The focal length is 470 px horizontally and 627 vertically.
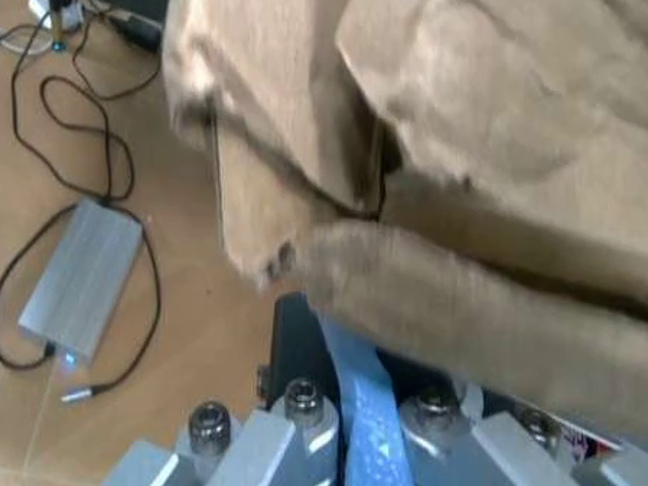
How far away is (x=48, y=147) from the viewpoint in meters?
1.031

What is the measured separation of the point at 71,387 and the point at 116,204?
330 millimetres

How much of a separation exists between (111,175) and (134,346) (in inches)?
12.88

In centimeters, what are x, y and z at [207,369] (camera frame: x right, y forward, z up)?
(-24.2, 94.8, -19.7)

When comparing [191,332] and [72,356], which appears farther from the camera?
[191,332]

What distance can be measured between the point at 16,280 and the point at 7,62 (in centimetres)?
44.7

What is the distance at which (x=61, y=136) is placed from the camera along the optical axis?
1055 millimetres

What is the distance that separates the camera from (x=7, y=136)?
1006 mm

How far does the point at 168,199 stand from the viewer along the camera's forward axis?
3.568 ft

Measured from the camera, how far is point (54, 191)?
0.993 m

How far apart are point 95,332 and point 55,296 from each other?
3.66 inches

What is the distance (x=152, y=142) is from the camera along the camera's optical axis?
1.142 meters

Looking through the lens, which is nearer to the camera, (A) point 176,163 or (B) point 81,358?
(B) point 81,358

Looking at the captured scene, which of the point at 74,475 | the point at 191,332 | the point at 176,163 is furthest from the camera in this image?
the point at 176,163

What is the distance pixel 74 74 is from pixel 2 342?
54.5cm

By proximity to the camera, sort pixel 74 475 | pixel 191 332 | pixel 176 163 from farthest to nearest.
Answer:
pixel 176 163 > pixel 191 332 > pixel 74 475

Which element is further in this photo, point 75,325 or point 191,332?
point 191,332

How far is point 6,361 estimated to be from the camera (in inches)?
32.29

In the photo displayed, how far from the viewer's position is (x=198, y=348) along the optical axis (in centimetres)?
96.1

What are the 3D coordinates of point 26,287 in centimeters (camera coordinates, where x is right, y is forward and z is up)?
(-58.4, 88.8, -6.5)

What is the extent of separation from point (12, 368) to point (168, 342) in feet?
0.917

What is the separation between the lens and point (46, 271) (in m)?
0.879

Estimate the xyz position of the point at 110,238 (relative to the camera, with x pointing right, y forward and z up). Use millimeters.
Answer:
(-445, 956, 7)
